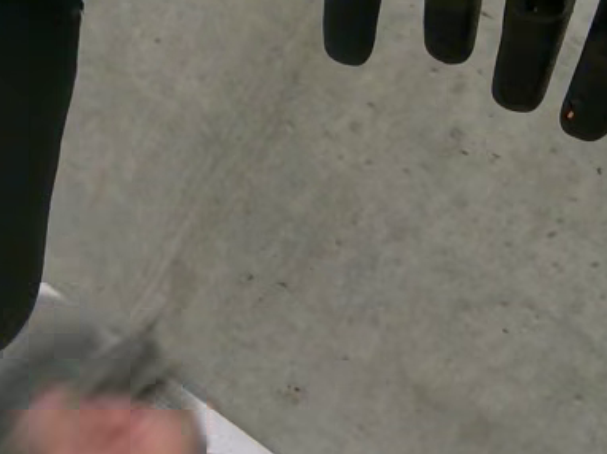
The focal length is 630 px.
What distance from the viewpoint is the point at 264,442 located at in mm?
698

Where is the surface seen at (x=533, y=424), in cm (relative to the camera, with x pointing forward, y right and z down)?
(62.2, 23.7, 20.4)

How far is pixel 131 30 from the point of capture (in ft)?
2.425

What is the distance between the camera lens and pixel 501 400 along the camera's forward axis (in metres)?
0.631

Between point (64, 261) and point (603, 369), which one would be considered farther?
point (64, 261)

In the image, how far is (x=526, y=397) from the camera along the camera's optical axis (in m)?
0.624

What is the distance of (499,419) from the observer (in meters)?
0.631

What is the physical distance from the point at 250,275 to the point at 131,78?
0.265 m

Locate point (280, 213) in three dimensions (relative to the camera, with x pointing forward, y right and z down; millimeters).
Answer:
(693, -25, -14)

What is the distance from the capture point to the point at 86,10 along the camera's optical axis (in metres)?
0.753

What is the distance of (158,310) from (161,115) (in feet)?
0.736

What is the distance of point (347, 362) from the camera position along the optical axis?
0.674 meters

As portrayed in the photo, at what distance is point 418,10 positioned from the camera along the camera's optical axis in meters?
0.653

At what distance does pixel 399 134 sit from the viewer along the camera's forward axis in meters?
0.659

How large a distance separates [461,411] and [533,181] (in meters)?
0.249

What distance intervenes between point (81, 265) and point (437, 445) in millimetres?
463

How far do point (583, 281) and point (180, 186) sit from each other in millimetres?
445

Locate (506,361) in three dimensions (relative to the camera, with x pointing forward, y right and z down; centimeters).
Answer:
(62.9, 20.9, 13.8)

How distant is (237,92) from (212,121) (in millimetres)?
43
